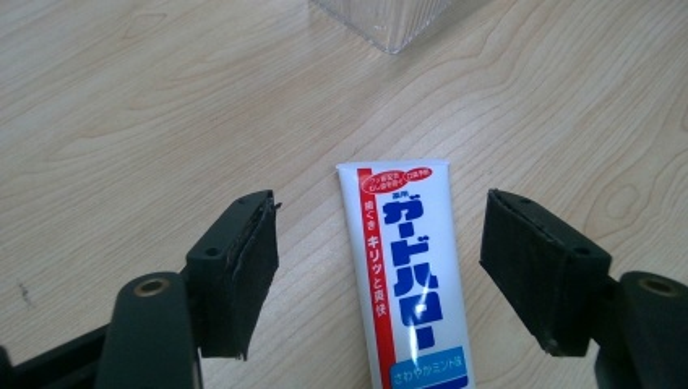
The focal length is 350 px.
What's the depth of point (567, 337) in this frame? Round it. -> It's about 3 in away.
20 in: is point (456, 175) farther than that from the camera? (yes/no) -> no
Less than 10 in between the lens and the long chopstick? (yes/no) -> There isn't a long chopstick in this view.
